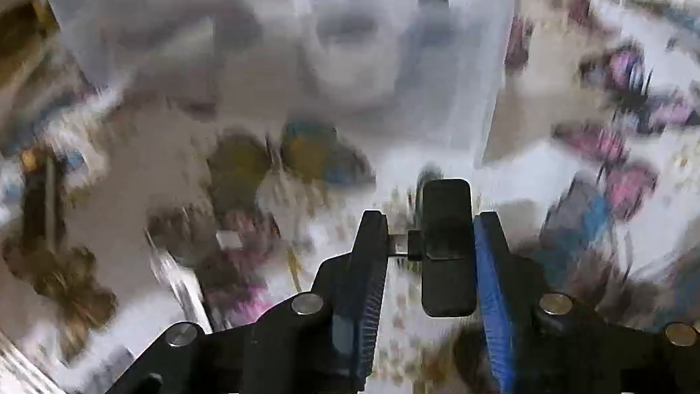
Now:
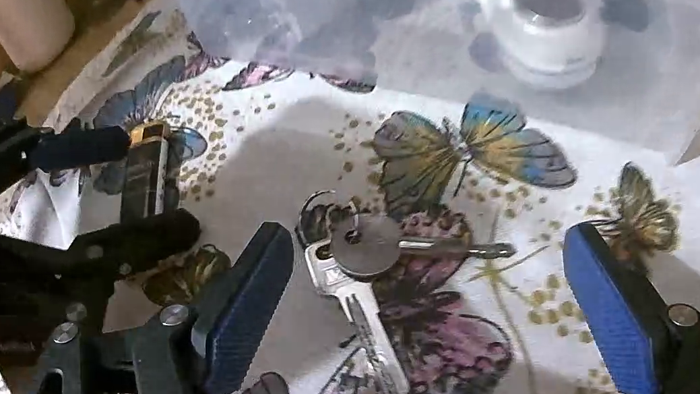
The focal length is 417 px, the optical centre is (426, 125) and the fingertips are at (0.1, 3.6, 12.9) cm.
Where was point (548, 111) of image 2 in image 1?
[356, 123]
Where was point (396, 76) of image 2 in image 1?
[236, 100]
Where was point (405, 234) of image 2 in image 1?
[222, 231]
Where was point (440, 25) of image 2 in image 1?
[278, 52]
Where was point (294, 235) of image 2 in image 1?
[143, 235]
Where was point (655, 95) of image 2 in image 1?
[454, 105]
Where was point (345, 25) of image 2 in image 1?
[199, 56]
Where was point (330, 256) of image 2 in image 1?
[166, 251]
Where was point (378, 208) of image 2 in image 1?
[207, 211]
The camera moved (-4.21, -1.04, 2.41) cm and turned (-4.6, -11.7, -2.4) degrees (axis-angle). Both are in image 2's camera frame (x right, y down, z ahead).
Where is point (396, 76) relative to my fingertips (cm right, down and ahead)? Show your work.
Same point in image 1: (236, 100)
Lens distortion: too large to triangulate
Depth by eye: about 17.6 cm
Right of the camera = (x - centre x) * depth / focal length = (396 - 426) * 17.6 / 417 = -1.3 cm
Down from the camera = (y - centre y) * depth / focal length = (76 - 125) * 17.6 / 417 = -2.1 cm
From the fingertips = (right, down, depth) - fingertips = (-1.3, -2.1, 17.6) - (0.1, 3.6, 12.9) = (-1.4, -5.7, 4.7) cm
Between the fingers? no
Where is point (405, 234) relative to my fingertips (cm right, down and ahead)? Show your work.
Same point in image 1: (222, 231)
Lens distortion: too large to triangulate
Depth by eye: about 13.9 cm
Right of the camera = (x - centre x) * depth / focal length = (405 - 426) * 13.9 / 417 = -0.7 cm
Down from the camera = (y - centre y) * depth / focal length = (234 - 125) * 13.9 / 417 = 3.6 cm
From the fingertips = (right, down, depth) - fingertips = (-0.7, 3.6, 13.9) - (0.1, 3.6, 12.9) = (-0.8, 0.0, 1.0) cm
Between the fingers? maybe
